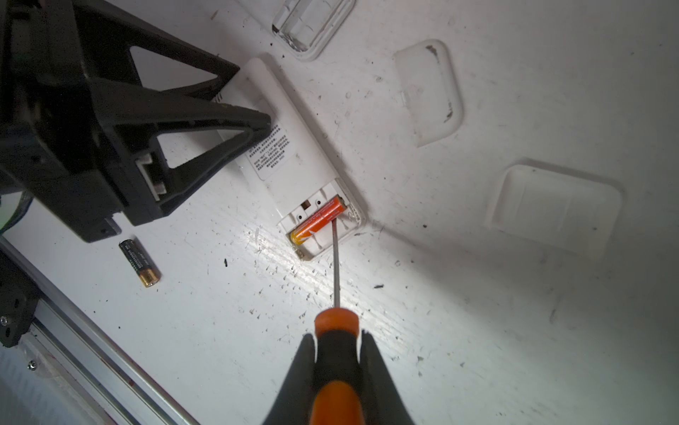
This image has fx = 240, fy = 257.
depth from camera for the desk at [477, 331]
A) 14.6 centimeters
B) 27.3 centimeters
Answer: A) 14.6 centimeters
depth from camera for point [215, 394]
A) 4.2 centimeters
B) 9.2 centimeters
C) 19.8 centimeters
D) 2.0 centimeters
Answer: C) 19.8 centimeters
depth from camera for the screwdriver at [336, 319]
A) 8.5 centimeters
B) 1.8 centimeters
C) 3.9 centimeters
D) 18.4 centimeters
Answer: A) 8.5 centimeters
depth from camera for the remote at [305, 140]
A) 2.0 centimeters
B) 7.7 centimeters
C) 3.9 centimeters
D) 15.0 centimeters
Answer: D) 15.0 centimeters
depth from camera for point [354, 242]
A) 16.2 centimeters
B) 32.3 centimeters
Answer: A) 16.2 centimeters
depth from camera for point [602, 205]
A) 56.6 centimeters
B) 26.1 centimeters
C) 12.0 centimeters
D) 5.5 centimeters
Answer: C) 12.0 centimeters
